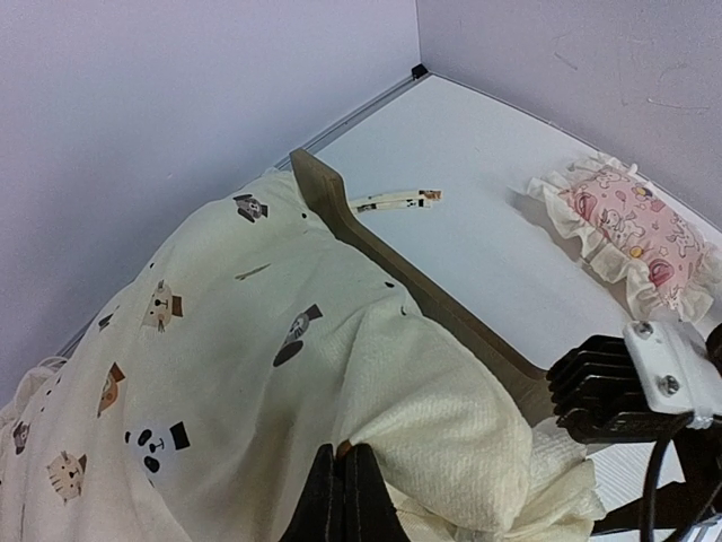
Question: When you look at this photo, can you tell me which of the two, point [187, 128] or point [428, 477], is positioned farther away from the camera that took it?
Answer: point [187, 128]

Question: I need to know if point [84, 189] is closer than 270 mm to the camera.
Answer: no

Question: What's the range from the camera to point [377, 71]? No need to be exact.
Answer: approximately 652 mm

Question: In the actual world, point [202, 129] is how far from point [582, 80]? No need to be exact.
Answer: approximately 572 mm

Question: What is the distance between the camera and point [425, 177]? No need to be exact.
Answer: approximately 530 mm

Question: What depth would a depth sensor at the camera report for point [202, 129]? No need to be exact.
Answer: approximately 487 mm

